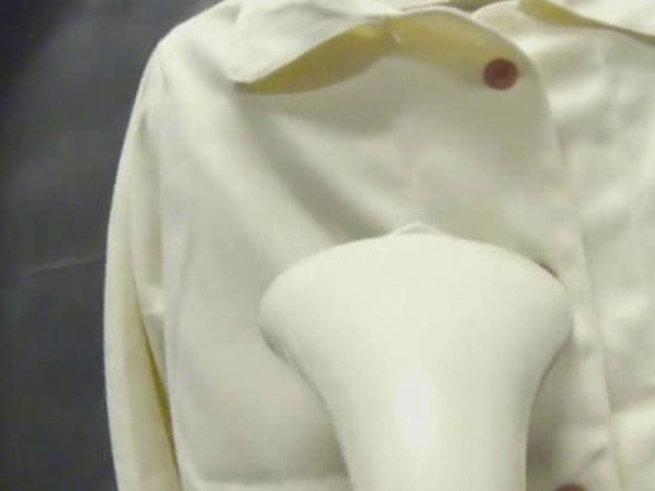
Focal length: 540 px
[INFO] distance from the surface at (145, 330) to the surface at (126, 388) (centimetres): 3.5
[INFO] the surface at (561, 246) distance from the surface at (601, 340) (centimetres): 4.5
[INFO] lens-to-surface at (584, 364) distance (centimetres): 18.0
